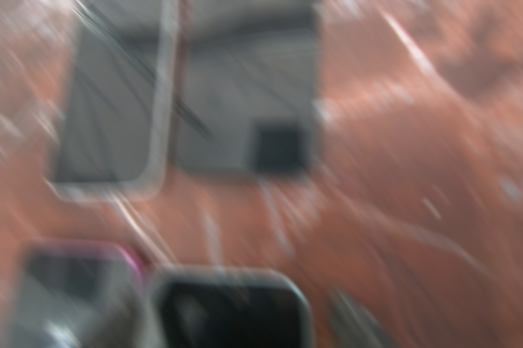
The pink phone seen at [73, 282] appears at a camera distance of 12 centimeters.
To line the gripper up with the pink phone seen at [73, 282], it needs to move 7 centimeters to the left.
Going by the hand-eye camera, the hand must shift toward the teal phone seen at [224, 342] down.
